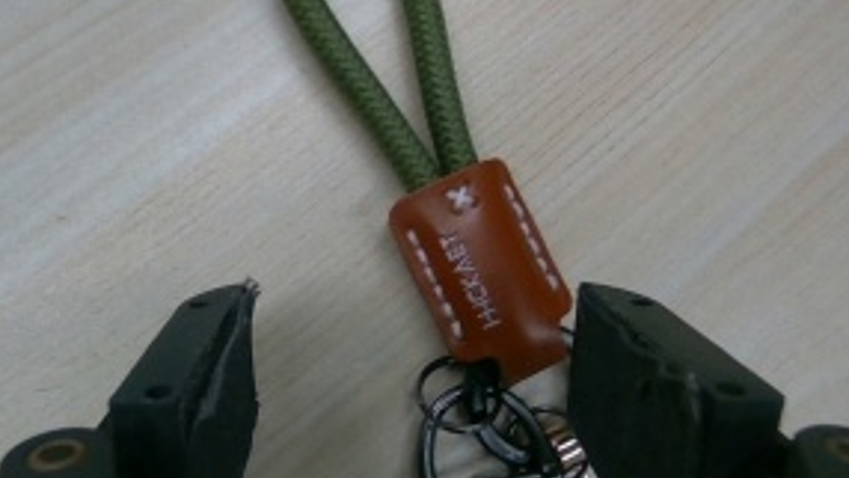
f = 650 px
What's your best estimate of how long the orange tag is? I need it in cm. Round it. 4 centimeters.
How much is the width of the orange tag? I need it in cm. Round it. 2 centimeters.
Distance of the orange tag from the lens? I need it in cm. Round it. 12 centimeters.
